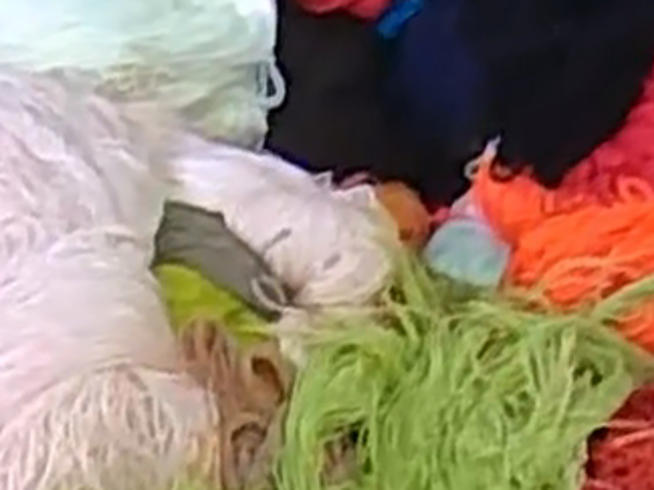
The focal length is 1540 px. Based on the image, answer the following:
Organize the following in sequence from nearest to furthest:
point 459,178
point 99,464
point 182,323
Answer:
1. point 99,464
2. point 182,323
3. point 459,178

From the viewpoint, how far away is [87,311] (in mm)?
642

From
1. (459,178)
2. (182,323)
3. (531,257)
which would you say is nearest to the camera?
(182,323)

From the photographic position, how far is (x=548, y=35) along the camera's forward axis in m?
0.818

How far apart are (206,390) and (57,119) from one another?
7.11 inches

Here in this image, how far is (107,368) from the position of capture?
62.6 cm

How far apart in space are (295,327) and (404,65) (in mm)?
279

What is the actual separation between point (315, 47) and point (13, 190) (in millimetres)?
280

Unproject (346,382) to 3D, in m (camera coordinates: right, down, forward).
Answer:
(0.008, 0.059, 0.664)

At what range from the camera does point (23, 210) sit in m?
0.699

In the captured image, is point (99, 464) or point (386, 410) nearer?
point (99, 464)

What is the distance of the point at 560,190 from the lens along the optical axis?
807 mm

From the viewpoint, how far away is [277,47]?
2.982 ft

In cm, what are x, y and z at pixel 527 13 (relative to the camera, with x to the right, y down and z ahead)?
(10.9, -12.6, 84.1)

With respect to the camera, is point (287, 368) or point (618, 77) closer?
point (287, 368)

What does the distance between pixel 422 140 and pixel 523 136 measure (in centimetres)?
7.6

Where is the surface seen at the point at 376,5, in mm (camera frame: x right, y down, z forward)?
(30, -147, 945)

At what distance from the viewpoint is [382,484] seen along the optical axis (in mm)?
655

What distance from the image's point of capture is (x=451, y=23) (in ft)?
2.943

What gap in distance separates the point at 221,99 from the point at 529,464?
325 mm

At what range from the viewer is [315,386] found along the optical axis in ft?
2.166

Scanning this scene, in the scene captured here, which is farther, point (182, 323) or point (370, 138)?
point (370, 138)

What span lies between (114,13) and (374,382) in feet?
0.954
